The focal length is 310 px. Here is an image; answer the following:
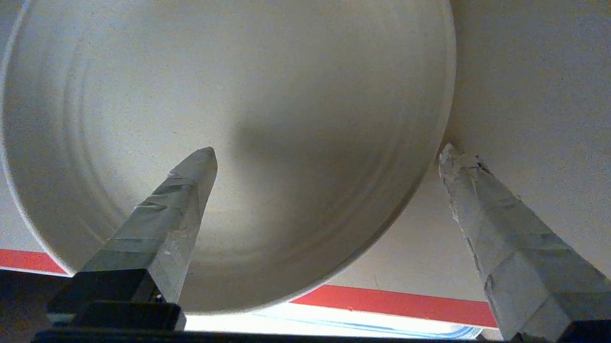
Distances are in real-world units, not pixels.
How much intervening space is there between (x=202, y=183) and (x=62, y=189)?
0.290 ft

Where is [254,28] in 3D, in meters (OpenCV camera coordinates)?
(-0.027, -0.073, 0.154)

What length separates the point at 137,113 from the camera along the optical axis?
15.9 centimetres

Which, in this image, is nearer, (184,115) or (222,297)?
(222,297)

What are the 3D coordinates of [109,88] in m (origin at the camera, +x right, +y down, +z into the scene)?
(-0.105, -0.045, 0.162)

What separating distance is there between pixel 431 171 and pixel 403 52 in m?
0.05

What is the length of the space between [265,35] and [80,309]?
0.14m

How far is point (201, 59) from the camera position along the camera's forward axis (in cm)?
15.7

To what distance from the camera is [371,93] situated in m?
0.14

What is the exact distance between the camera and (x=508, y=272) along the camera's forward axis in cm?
7.8

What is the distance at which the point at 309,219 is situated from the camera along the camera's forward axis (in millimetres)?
138

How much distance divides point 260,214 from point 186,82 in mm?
78

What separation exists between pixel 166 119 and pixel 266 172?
0.198 ft

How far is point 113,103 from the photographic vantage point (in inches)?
6.35

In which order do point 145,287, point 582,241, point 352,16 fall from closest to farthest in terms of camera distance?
point 145,287 → point 582,241 → point 352,16

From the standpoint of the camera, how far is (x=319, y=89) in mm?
145

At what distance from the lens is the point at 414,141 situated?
0.12 m

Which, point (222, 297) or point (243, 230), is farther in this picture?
point (243, 230)

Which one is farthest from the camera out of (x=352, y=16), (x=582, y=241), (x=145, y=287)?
(x=352, y=16)

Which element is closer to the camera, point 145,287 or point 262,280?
point 145,287

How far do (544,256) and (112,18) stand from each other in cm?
21.2

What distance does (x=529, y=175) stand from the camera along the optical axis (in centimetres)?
12.6

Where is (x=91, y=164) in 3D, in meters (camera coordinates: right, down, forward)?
(-0.110, -0.005, 0.155)
